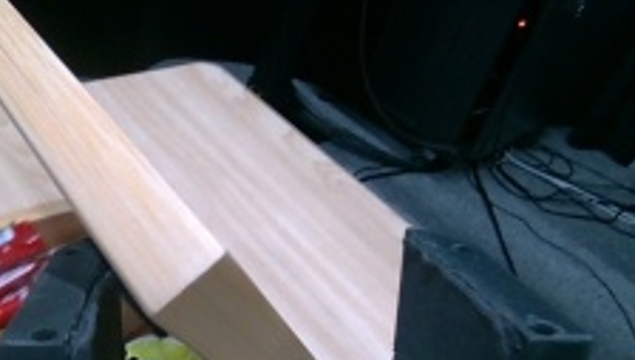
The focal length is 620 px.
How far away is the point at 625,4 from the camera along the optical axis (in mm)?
1832

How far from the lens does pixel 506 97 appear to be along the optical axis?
1.696 m

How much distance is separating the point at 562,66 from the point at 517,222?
0.445 meters

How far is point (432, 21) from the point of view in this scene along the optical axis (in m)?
1.629

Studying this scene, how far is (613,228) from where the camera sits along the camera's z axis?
6.085 ft

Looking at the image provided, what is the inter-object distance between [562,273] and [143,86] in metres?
1.327

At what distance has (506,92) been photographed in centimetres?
168.5

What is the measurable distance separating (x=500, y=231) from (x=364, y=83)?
524 mm

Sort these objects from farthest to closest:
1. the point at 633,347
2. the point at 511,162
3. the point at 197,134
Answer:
the point at 511,162 > the point at 633,347 > the point at 197,134

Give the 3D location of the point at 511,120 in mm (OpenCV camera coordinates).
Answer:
(514, -157, 1813)

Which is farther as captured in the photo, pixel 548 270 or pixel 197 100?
pixel 548 270

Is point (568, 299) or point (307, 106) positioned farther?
point (307, 106)

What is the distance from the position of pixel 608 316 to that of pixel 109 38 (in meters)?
1.424

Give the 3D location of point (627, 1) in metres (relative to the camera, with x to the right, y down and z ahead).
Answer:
(0.800, -0.464, 1.832)

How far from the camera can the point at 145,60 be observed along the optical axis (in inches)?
69.79

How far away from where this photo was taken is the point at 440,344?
0.090 meters

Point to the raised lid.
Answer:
(177, 239)

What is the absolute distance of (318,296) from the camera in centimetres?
44.0
